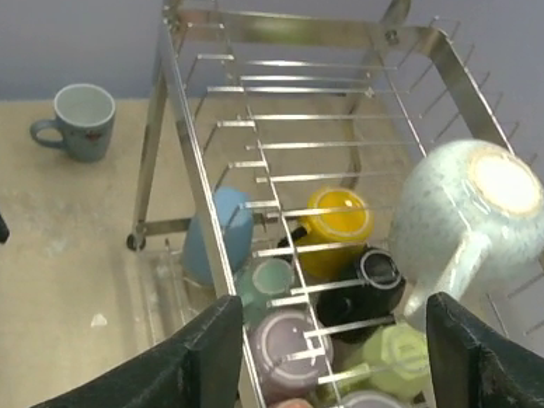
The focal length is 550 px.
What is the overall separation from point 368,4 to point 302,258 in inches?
17.18

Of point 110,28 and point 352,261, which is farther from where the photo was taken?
point 110,28

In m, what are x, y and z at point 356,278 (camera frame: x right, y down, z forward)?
(0.094, 0.082, 0.596)

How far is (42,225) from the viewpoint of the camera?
2.300ft

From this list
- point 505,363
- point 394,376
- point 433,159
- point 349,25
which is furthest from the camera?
point 394,376

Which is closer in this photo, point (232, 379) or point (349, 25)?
point (232, 379)

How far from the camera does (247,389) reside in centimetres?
27.3

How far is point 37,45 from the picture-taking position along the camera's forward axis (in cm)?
76.4

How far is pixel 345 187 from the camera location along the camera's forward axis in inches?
28.59

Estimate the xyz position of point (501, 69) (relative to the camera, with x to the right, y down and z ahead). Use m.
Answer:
(0.305, -0.179, 0.713)

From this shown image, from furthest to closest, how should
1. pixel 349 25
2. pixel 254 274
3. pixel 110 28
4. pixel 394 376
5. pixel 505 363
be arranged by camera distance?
pixel 110 28
pixel 254 274
pixel 394 376
pixel 349 25
pixel 505 363

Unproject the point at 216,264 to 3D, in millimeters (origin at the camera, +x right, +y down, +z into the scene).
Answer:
(-31, 34, 316)

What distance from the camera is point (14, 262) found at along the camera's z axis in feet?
2.183

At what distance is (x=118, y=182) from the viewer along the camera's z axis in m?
0.763

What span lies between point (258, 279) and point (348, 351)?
0.127m

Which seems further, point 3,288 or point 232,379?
point 3,288

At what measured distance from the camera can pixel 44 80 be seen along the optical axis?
0.813 metres

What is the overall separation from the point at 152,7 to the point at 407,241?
565mm

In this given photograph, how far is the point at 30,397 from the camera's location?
0.584 metres

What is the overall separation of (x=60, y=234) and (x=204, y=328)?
631mm

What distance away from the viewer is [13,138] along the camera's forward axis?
76.4cm

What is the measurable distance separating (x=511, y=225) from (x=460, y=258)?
0.121 ft

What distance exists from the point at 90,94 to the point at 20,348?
312 mm
